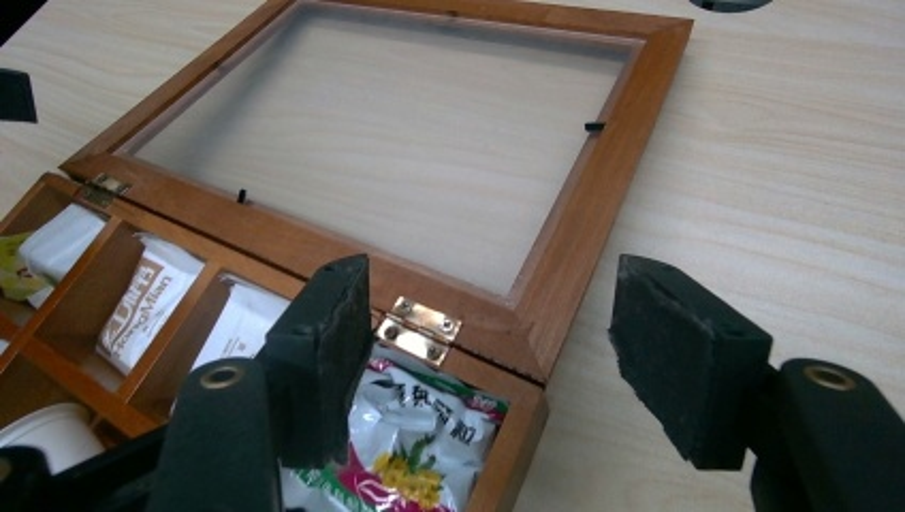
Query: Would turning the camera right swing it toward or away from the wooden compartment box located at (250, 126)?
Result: away from
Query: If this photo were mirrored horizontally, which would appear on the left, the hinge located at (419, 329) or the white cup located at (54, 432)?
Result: the hinge
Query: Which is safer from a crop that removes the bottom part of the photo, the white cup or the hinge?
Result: the hinge
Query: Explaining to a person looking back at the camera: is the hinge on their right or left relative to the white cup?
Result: left
